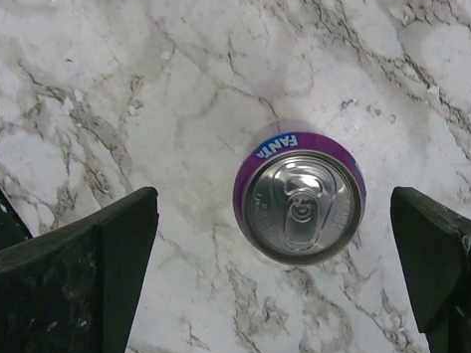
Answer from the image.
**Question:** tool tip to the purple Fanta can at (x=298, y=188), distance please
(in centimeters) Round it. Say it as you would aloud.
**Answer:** three centimetres

